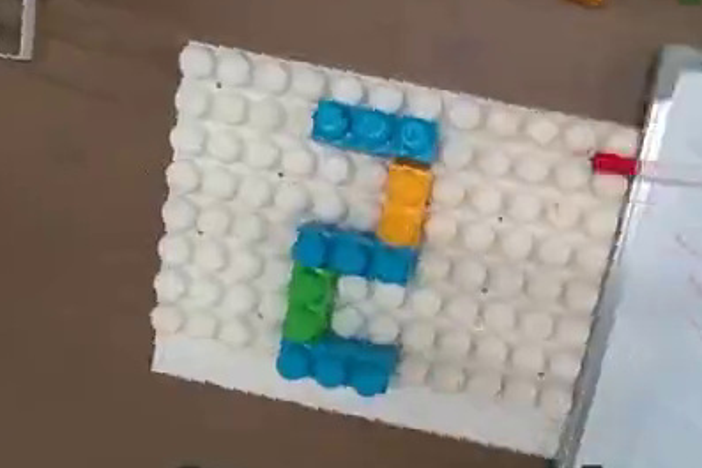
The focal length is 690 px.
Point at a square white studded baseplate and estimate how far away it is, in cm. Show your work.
Pixel: (492, 320)
Edge pixels: (164, 207), (596, 293)
Apparent size = sqrt((596 - 164)^2 + (293 - 207)^2) = 440 px
Real size ≈ 36.8 cm
Distance = focal length * real size / apparent size = 690 * 36.8 / 440 = 57.7 cm
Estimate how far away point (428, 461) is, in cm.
63.5
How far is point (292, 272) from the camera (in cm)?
57.7
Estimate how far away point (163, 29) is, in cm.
58.3
